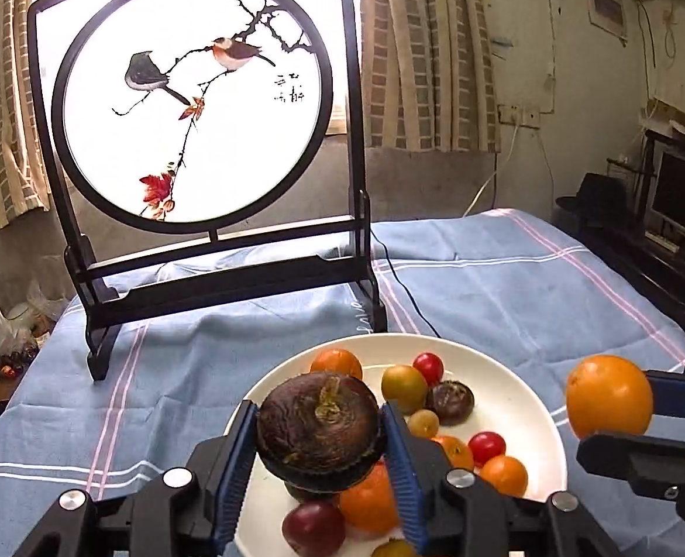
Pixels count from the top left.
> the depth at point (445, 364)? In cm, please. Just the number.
31.7
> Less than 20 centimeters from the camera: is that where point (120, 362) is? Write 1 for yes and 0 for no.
0
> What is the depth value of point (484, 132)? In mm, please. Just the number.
915
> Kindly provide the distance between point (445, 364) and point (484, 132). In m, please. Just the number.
0.840
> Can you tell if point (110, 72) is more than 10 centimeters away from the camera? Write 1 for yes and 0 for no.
1
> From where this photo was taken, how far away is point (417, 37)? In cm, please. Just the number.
77.2
